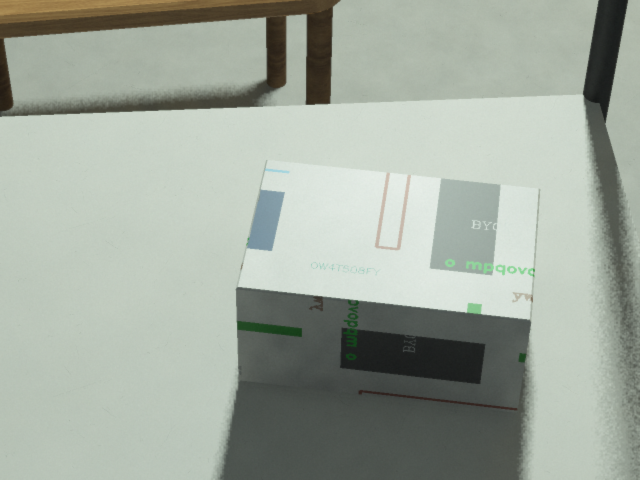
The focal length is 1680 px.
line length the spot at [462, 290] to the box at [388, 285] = 3.0 cm
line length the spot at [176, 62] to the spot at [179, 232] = 162.9 cm
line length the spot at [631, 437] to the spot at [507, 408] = 5.3 cm
